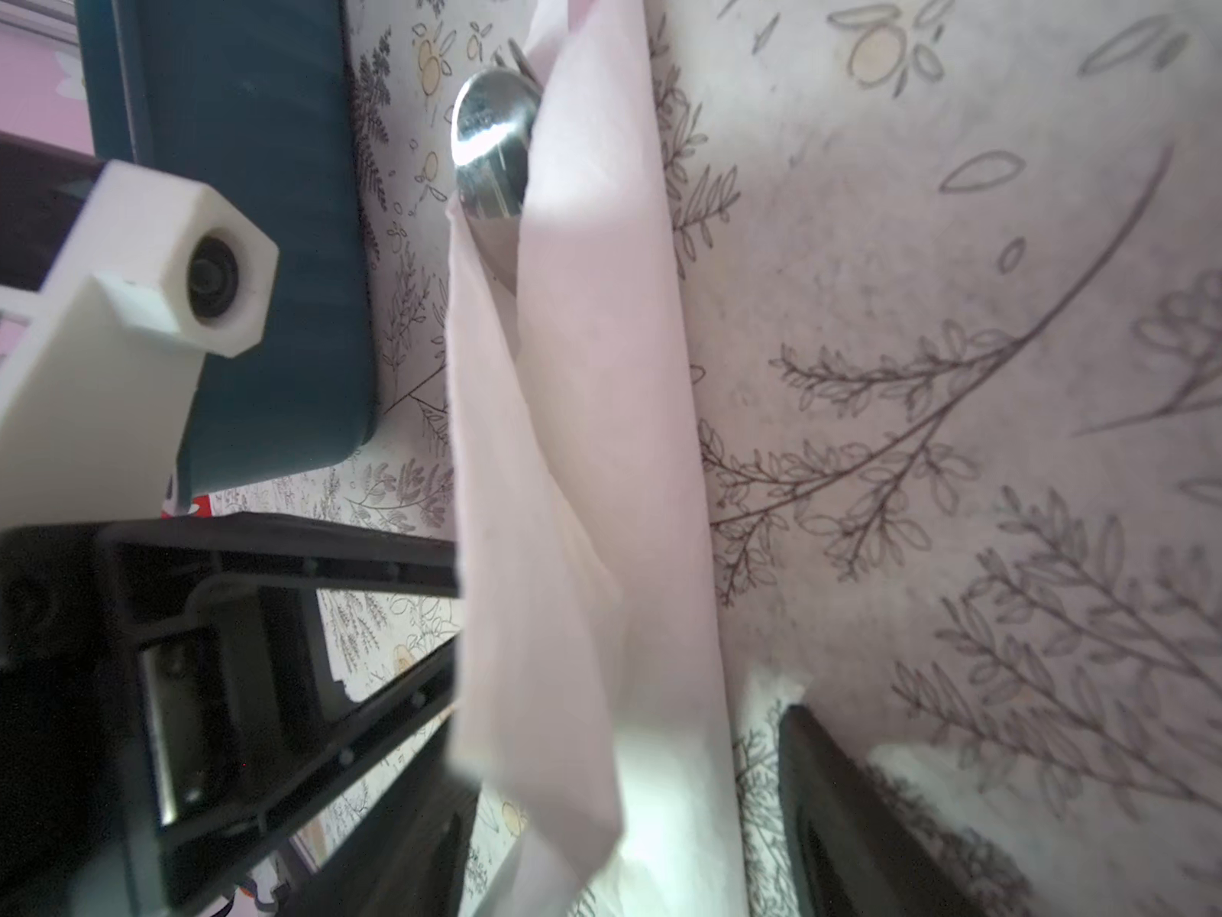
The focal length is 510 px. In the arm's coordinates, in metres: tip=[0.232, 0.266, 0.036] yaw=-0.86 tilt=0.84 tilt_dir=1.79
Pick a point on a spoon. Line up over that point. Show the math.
Spoon: at (496, 103)
Where the gripper would land: (665, 711)
Gap right in the image ≈ -0.036 m
Gap up in the image ≈ 0.116 m
Image right, in the arm's axes = (cos(yaw), sin(yaw)) = (cos(-0.86), sin(-0.86)) = (0.652, -0.758)
Image up, in the arm's axes = (-sin(yaw), cos(yaw)) = (0.758, 0.652)
Move = gap right × image right + gap up × image up = -0.036 × (0.652, -0.758) + 0.116 × (0.758, 0.652) = (0.064, 0.103) m
New position = tip + move = (0.232, 0.266) + (0.064, 0.103) = (0.296, 0.369) m
Length of the move = √(0.064² + 0.103²) = 0.121 m
Already lined up (within 0.02 m)? 0.121 ≥ 0.02, so no
